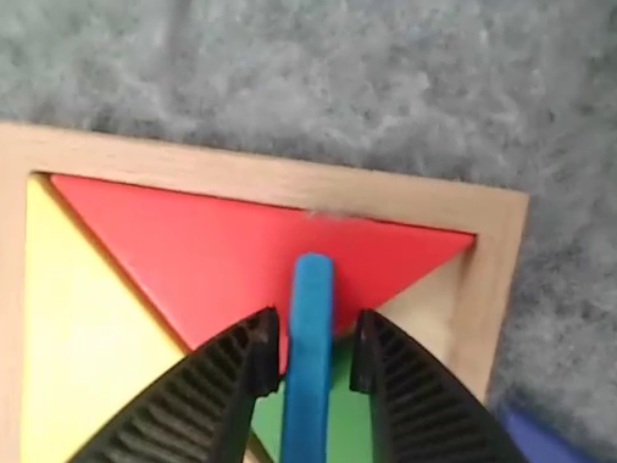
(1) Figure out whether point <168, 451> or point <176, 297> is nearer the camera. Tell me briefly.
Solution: The nearer one is point <168, 451>.
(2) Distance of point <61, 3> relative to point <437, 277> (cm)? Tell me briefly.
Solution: I get 10.8 centimeters.
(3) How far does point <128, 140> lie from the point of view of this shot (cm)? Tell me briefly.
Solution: Somewhere near 12.4 centimeters.
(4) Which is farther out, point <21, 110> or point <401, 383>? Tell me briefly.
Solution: I think point <21, 110>.
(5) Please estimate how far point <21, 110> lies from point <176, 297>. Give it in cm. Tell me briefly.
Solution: About 5.8 centimeters apart.
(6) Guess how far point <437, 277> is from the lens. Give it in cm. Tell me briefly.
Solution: The camera is 13.2 centimeters from point <437, 277>.
